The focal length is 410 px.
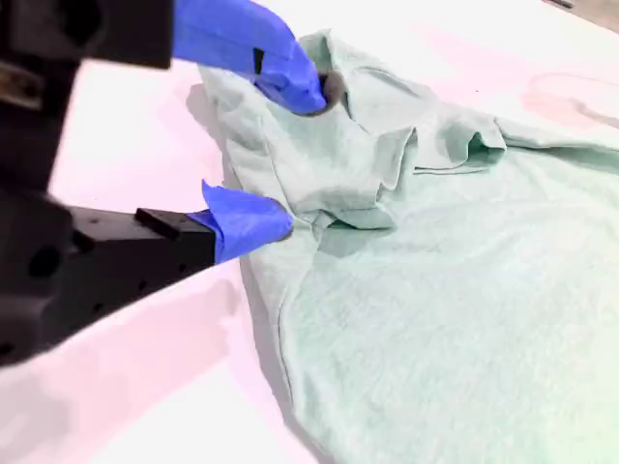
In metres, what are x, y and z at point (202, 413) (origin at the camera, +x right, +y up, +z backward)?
(-0.038, -0.061, -0.125)

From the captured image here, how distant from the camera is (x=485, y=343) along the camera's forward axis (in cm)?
15.5

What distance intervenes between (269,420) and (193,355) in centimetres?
3.3

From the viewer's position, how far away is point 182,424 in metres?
0.12

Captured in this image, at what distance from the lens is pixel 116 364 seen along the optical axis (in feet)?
0.43

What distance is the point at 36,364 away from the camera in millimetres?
128

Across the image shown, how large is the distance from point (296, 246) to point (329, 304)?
0.097 ft

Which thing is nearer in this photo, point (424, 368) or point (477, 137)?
point (424, 368)

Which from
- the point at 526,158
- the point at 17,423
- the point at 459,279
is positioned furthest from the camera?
the point at 526,158

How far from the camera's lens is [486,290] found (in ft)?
0.56

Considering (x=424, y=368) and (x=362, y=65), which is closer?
(x=424, y=368)

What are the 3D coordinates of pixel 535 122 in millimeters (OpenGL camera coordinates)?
(137, 75, -283)

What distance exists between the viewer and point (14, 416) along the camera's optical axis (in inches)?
4.59

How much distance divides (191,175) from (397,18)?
29.3 cm

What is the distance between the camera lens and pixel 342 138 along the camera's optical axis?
0.739 feet

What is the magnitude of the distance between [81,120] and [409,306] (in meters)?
0.19

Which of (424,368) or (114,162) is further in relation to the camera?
(114,162)

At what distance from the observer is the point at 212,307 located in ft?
0.49

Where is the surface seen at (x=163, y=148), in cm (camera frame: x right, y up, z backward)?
(-8.3, 4.1, -20.9)

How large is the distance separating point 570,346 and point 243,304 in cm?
12.3

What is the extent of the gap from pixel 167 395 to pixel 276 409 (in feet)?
0.11

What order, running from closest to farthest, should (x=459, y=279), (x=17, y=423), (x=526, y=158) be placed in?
(x=17, y=423)
(x=459, y=279)
(x=526, y=158)

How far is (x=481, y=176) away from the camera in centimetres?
22.6
